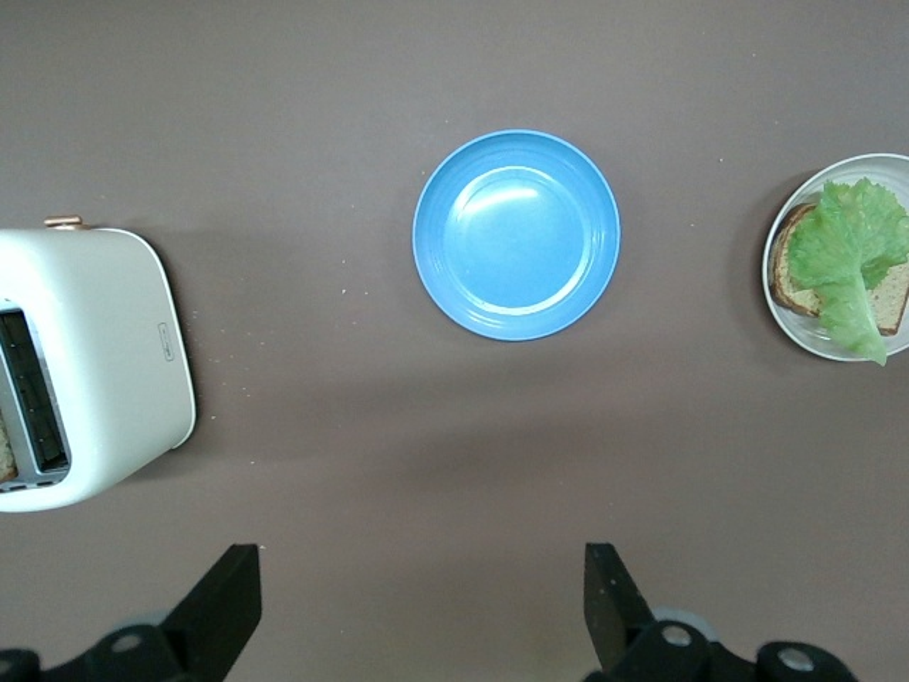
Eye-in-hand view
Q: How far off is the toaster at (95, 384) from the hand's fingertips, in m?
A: 0.386 metres
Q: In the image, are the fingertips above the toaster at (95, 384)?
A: No
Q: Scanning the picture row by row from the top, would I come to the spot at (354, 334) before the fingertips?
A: Yes
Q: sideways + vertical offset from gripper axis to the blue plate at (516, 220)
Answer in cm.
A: Right 6.6 centimetres, up 15.2 centimetres
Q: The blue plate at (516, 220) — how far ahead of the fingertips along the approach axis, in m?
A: 0.391 metres
